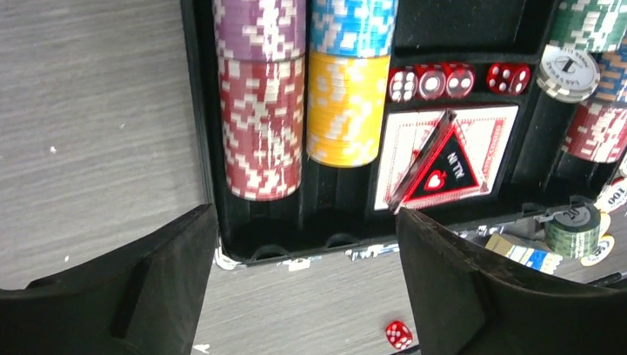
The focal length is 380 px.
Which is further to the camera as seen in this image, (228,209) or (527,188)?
(527,188)

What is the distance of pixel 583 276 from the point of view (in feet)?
1.377

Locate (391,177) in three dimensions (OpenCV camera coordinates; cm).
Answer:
(4.8, 0.0, 23.3)

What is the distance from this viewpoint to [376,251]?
254 millimetres

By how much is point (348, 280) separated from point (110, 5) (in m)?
0.248

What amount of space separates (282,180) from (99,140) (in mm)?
101

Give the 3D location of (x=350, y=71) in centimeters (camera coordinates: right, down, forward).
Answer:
(1.6, -4.7, 16.7)

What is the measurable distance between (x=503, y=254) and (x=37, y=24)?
0.337m

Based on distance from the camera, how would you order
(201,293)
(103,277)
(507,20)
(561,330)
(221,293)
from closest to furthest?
(561,330), (103,277), (201,293), (507,20), (221,293)

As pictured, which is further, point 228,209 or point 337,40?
point 228,209

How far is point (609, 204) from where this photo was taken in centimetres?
35.7

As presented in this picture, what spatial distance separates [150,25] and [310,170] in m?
0.116

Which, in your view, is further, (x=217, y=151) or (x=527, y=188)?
(x=527, y=188)

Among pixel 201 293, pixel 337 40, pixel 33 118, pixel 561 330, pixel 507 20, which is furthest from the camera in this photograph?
pixel 507 20

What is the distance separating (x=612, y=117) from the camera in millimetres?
236

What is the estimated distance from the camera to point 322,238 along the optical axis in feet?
0.752

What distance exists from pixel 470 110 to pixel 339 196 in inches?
3.78

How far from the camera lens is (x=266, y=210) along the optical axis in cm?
23.4

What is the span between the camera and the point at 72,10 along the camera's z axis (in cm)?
16.5

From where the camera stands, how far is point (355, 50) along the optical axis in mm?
163

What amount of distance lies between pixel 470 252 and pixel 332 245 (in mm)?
147

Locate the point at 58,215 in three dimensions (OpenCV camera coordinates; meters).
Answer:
(-0.145, 0.021, 0.211)

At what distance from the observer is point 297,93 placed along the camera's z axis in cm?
17.0
